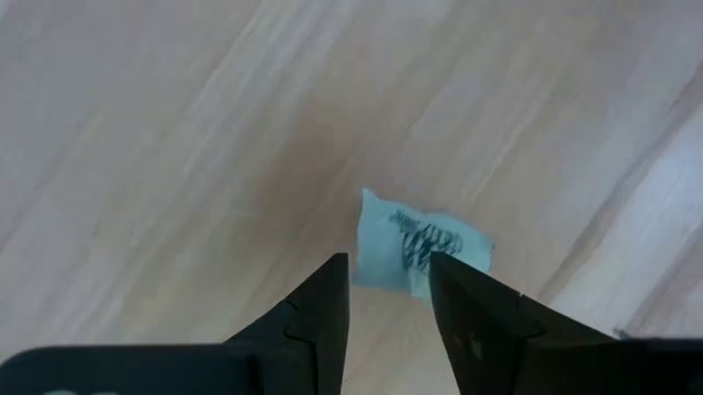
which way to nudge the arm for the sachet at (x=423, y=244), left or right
Right
